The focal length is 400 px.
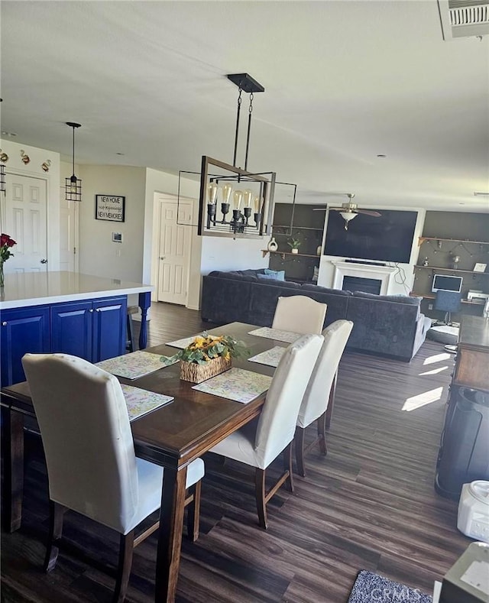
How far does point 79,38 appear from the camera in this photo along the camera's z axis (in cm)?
207

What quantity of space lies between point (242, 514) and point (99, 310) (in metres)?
2.09

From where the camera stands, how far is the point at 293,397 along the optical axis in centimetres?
205

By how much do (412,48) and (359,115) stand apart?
1069 millimetres

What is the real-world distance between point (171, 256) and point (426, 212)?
581 cm

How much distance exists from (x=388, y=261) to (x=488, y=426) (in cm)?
710

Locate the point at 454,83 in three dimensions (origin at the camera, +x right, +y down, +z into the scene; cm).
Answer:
(120, -124, 225)

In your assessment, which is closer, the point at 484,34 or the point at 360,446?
the point at 484,34

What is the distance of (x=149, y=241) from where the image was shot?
638 cm

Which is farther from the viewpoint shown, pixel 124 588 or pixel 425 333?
pixel 425 333

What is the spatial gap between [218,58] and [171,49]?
9.9 inches

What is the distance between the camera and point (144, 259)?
632cm

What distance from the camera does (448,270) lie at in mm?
8711

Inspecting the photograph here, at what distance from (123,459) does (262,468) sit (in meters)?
0.86

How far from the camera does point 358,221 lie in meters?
9.19

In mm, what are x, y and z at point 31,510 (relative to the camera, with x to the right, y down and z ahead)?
(-1147, 1128, 2129)

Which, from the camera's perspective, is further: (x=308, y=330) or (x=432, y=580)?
(x=308, y=330)

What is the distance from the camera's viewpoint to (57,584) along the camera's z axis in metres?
1.71

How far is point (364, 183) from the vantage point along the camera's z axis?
605cm

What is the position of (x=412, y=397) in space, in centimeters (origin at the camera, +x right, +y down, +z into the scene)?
(177, 101, 416)

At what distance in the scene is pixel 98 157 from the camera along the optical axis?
18.5 ft

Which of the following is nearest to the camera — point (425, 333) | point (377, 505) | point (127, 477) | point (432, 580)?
point (127, 477)

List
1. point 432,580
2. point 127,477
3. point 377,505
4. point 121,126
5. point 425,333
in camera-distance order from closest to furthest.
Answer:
point 127,477 < point 432,580 < point 377,505 < point 121,126 < point 425,333
